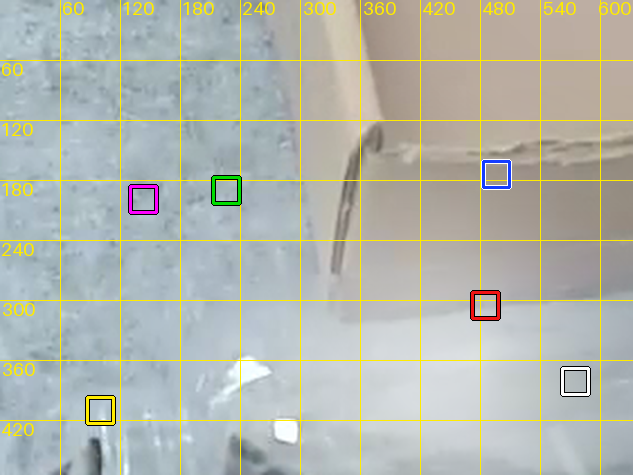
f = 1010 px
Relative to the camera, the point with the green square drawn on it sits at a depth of 0.200 m.
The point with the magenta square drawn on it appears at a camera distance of 0.197 m.
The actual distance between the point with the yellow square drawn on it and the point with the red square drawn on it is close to 0.069 m.
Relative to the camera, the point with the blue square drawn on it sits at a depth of 0.141 m.
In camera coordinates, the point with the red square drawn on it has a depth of 0.158 m.
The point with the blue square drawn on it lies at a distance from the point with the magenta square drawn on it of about 0.081 m.
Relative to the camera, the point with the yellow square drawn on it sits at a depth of 0.176 m.
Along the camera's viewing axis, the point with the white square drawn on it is 0.154 m out.
